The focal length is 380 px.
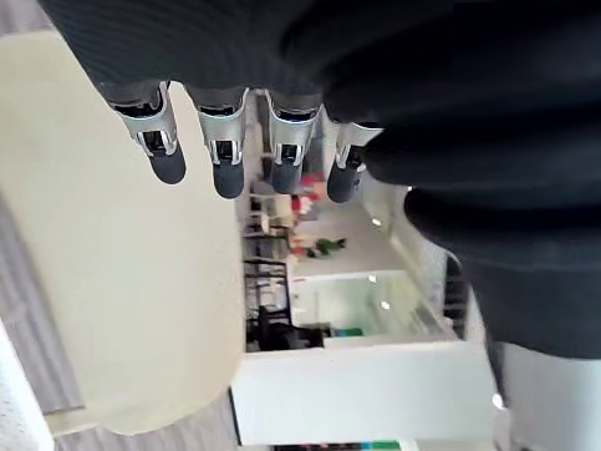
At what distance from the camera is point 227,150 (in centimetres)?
16.3

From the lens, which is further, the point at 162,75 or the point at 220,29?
the point at 162,75

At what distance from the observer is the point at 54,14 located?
7.2 centimetres

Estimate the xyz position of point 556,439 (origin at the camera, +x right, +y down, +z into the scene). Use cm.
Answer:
(6.3, 5.2, 8.9)

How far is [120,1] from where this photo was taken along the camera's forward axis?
6.6cm

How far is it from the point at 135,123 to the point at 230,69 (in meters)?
0.068

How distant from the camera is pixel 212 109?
13.7 cm

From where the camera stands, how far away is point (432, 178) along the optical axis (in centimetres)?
6.1

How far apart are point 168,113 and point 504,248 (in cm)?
11.8

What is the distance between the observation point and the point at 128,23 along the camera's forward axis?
0.237 feet

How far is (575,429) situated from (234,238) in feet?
1.038

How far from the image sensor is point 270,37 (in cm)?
6.5

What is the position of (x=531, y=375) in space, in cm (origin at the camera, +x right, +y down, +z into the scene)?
(5.5, 3.5, 8.7)

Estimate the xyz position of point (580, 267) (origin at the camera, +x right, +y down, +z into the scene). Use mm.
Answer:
(45, 7, 60)

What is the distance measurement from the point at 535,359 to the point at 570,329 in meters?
0.015

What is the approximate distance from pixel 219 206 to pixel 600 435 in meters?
0.311

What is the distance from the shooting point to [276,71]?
0.075 metres

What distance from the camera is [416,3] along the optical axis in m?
0.047

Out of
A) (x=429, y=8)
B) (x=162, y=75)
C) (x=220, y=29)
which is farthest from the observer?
(x=162, y=75)

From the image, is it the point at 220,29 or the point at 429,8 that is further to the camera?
the point at 220,29

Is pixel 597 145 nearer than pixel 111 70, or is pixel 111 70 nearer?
pixel 597 145

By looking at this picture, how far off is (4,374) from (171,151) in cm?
26.8

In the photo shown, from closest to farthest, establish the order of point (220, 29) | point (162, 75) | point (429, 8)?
point (429, 8)
point (220, 29)
point (162, 75)
